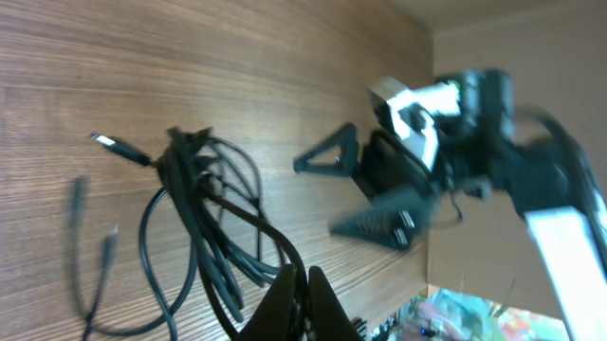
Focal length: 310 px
[request] Camera distance of the spot at (x=453, y=255), in cm? Number only.
[reply] 93
[request] Camera distance of the spot at (x=429, y=57), in cm? Number only.
[reply] 91
[request] Camera distance of the spot at (x=53, y=308), in cm? Number only.
[reply] 30
[request] Camera distance of the spot at (x=119, y=249), in cm? Number only.
[reply] 34
[request] Camera distance of the spot at (x=87, y=50), in cm? Number only.
[reply] 30
[request] Camera distance of the spot at (x=565, y=229), in cm? Number only.
[reply] 28
[request] I'd like the distance from the camera to the spot at (x=91, y=195). (in cm) Number only.
[reply] 31
